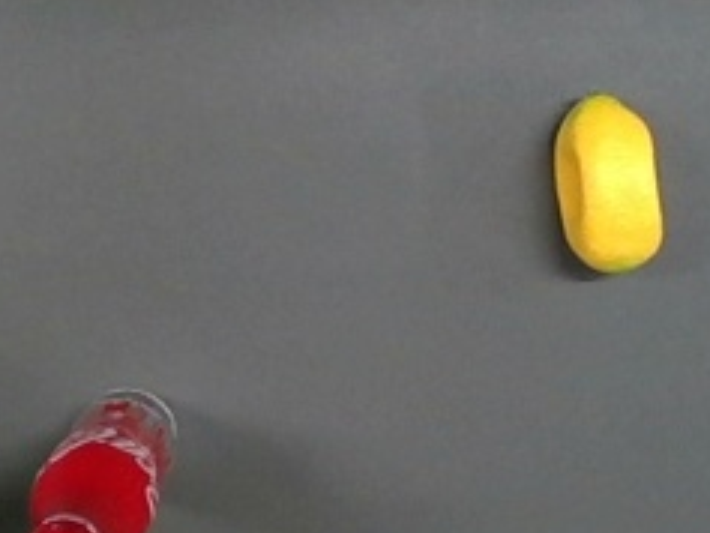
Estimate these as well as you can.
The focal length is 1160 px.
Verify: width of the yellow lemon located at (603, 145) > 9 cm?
no
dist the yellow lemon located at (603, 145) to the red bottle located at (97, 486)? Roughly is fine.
I get 28 cm.
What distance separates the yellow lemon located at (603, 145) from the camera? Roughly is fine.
Roughly 54 cm from the viewpoint.
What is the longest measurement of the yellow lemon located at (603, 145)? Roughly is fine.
Looks like 8 cm.
